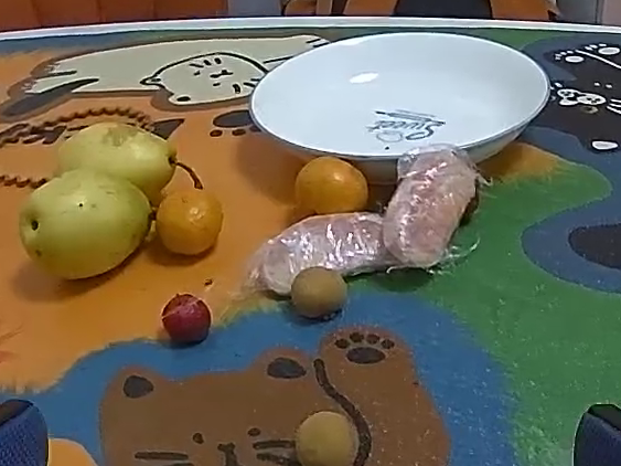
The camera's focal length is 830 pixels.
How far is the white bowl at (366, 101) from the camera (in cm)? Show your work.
Physical size ≈ 20.4 cm
Edge pixels: (262, 131), (545, 74)
Apparent size = √((545 - 262)² + (131 - 74)²) = 289 px
Depth = focal length · physical size / apparent size = 830 · 20.4 / 289 = 58.6 cm
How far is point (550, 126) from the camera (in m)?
0.579
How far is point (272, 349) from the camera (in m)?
0.412
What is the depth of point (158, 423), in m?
0.375
